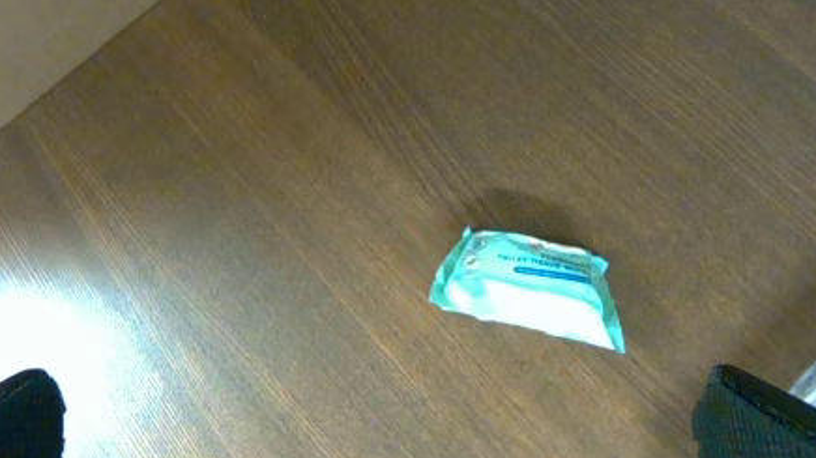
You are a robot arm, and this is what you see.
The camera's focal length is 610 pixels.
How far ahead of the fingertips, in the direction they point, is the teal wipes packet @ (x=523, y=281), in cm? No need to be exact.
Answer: 25 centimeters
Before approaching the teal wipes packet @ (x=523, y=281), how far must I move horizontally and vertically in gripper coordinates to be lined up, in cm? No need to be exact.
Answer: Right by 8 centimeters; down by 15 centimeters
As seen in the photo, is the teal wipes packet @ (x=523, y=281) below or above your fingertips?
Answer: Above
